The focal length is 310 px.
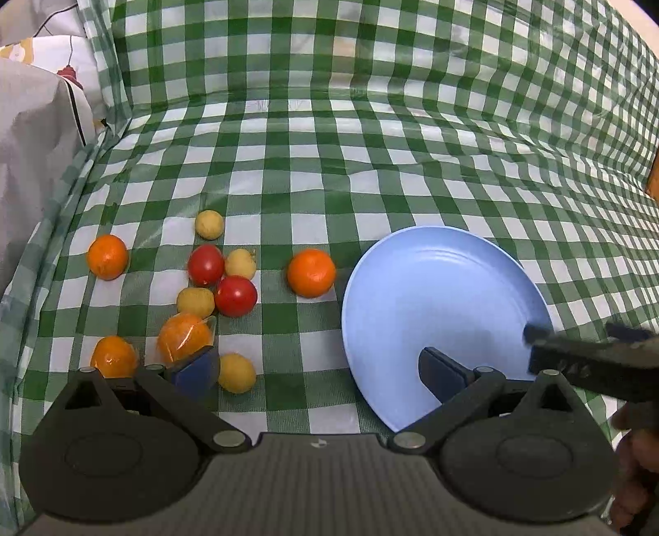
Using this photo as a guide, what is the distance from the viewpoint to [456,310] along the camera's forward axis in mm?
244

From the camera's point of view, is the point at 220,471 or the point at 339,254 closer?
the point at 220,471

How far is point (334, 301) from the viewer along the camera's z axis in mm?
244

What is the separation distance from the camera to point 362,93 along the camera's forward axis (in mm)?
411

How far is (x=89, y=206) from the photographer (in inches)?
10.00

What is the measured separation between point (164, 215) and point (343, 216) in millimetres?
172

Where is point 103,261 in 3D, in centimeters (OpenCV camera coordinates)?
(-17.8, -1.1, 20.2)

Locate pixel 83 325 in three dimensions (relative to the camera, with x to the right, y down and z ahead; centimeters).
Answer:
(-19.7, 4.2, 19.3)

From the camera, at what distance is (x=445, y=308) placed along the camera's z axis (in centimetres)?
24.3

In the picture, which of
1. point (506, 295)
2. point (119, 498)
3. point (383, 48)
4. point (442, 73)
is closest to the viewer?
point (119, 498)

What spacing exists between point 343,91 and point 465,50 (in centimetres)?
21.8

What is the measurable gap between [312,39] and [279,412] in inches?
17.63

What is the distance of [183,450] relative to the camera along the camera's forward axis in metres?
0.05

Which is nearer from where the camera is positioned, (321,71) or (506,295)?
(506,295)

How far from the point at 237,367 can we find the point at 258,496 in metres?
0.15

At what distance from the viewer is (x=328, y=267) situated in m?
0.23

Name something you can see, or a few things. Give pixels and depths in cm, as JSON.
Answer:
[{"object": "checked cloth", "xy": [329, 165], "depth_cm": 32.1}, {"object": "bare blue plate", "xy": [432, 297], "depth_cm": 24.5}]

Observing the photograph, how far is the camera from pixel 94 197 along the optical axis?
10.30 inches
